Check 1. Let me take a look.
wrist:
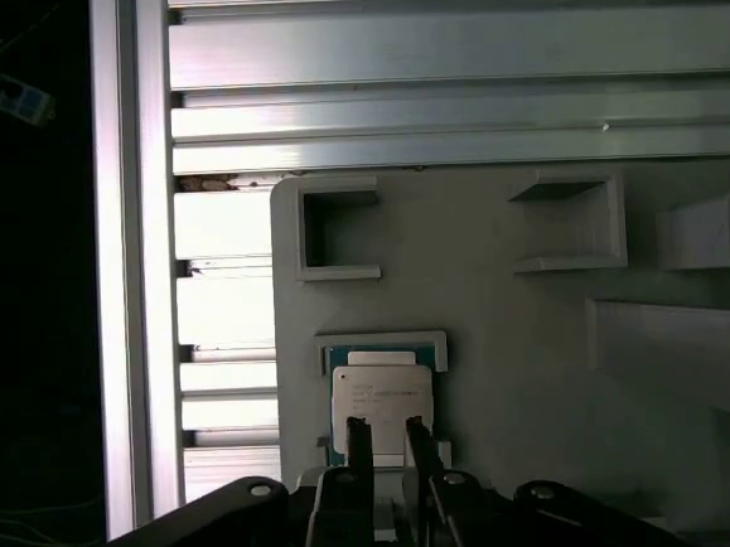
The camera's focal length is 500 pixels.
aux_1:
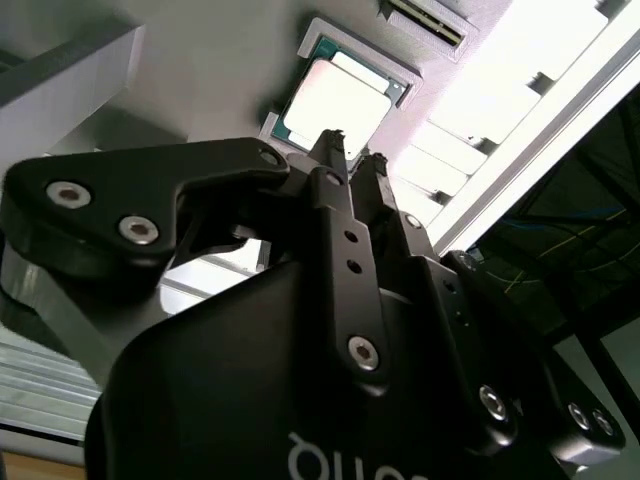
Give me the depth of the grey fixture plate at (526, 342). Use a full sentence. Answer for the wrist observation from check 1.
From the look of it, the grey fixture plate at (526, 342) is 23 centimeters from the camera.
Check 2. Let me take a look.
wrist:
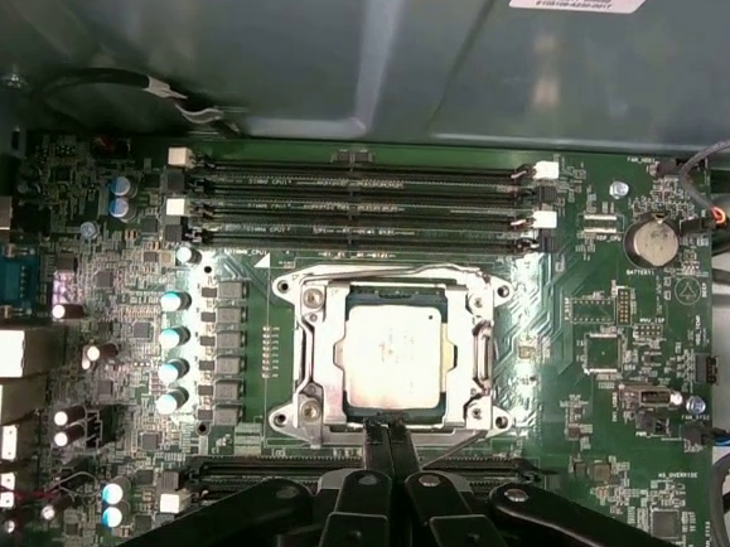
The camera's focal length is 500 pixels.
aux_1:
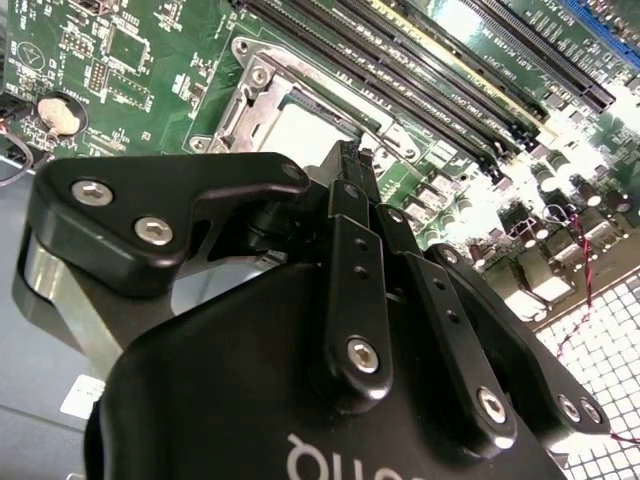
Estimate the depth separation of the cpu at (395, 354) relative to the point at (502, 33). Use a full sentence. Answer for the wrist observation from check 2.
Compared with the point at (502, 33), the cpu at (395, 354) is farther from the lens by 8 centimeters.
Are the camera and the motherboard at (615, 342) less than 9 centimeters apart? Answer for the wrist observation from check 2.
no
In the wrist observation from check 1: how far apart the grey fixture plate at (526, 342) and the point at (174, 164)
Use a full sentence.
The distance from the grey fixture plate at (526, 342) to the point at (174, 164) is 18 centimeters.
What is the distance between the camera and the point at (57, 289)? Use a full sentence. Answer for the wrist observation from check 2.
The point at (57, 289) lies at roughly 21 centimeters from the camera.
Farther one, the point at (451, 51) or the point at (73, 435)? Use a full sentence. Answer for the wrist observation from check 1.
Checking the point at (451, 51) against the point at (73, 435), the farther from the camera turns out to be the point at (73, 435).
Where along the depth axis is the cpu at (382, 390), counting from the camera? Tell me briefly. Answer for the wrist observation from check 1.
The scene depth at the cpu at (382, 390) is 21 centimeters.
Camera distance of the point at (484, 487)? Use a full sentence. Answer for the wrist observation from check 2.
The distance between the lens and the point at (484, 487) is 21 centimeters.
